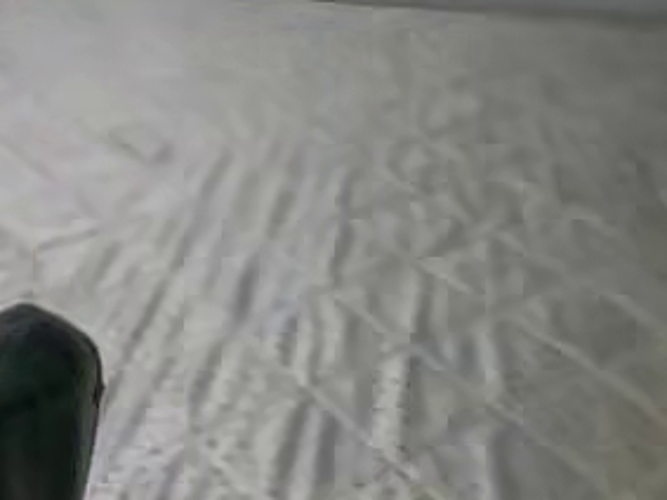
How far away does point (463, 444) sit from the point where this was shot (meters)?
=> Approx. 0.655 meters.
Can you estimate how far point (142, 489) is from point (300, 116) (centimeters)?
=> Approx. 60.5 centimeters.
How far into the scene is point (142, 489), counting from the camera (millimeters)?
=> Approx. 608 millimeters.
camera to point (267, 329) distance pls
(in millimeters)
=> Approx. 760 millimeters.
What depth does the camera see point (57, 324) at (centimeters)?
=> Approx. 9.2 centimeters.
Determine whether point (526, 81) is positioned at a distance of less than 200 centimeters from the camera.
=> Yes.
